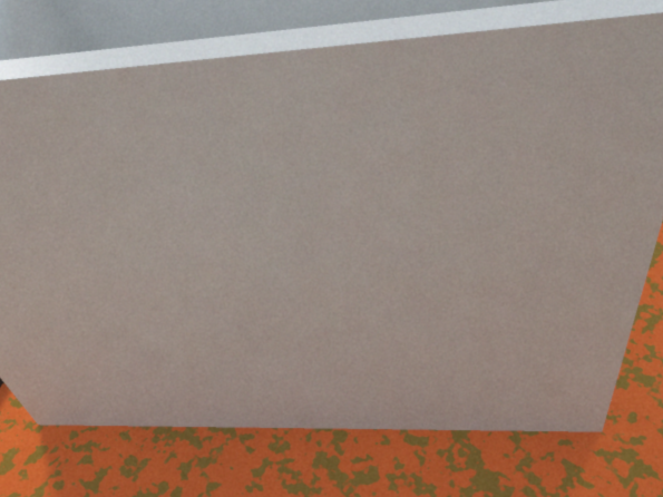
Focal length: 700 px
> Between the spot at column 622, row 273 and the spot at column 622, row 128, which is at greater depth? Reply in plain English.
Comparing how far the spot at column 622, row 273 and the spot at column 622, row 128 are from the camera, the farther is the spot at column 622, row 273.
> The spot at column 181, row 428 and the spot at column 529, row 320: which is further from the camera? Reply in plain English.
Comparing the spot at column 181, row 428 with the spot at column 529, row 320, the object at greater depth is the spot at column 181, row 428.
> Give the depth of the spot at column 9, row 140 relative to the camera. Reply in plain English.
Measured from the camera, the spot at column 9, row 140 is 0.238 meters away.
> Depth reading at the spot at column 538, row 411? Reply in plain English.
The spot at column 538, row 411 appears at a camera distance of 0.340 meters.
